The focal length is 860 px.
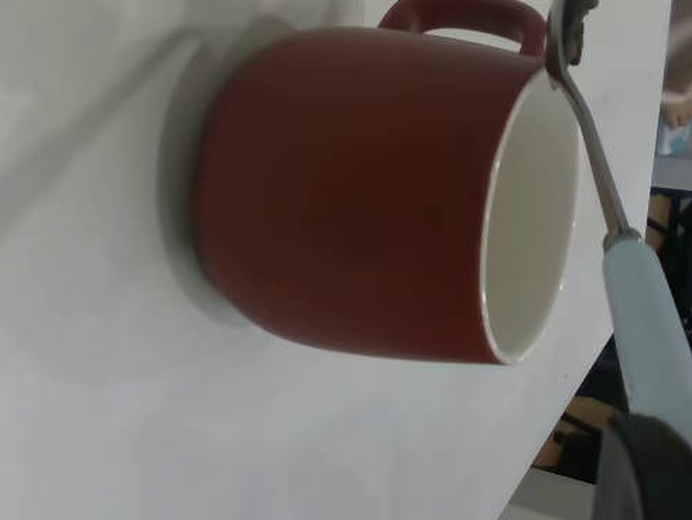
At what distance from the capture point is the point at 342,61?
23.4 centimetres

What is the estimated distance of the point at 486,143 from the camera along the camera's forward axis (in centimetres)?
20.5

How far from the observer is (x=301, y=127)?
0.225 meters

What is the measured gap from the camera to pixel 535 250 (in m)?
0.269

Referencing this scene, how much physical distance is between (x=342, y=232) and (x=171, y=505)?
10.8 centimetres

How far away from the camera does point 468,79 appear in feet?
0.716

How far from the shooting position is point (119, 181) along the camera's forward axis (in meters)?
0.224

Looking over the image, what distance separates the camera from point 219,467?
0.283 metres

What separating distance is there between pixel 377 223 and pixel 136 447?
97 millimetres

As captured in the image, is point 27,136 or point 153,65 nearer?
point 27,136

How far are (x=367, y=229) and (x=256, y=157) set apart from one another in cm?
3.8

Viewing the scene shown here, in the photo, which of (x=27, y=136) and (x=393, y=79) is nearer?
(x=27, y=136)

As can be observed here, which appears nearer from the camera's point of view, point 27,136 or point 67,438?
point 27,136

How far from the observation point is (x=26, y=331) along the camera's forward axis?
205 mm

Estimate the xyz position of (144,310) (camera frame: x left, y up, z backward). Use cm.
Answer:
(5.5, -1.4, -24.0)

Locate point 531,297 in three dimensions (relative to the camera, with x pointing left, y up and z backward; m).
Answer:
(-0.057, -0.011, -0.263)

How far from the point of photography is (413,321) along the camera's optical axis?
8.69 inches

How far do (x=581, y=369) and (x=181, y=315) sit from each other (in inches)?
21.30

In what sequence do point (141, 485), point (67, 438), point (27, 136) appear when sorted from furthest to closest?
1. point (141, 485)
2. point (67, 438)
3. point (27, 136)

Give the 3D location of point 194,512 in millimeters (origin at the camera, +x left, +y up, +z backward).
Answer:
(48, -80, -275)

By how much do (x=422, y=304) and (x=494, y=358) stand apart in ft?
0.090

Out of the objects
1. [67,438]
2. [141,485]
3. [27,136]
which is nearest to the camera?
[27,136]
